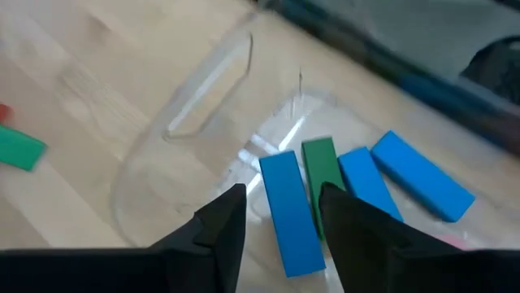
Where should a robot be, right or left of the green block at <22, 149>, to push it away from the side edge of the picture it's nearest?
Left
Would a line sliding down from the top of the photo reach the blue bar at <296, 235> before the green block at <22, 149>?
No
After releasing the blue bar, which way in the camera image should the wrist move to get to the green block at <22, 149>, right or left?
Left
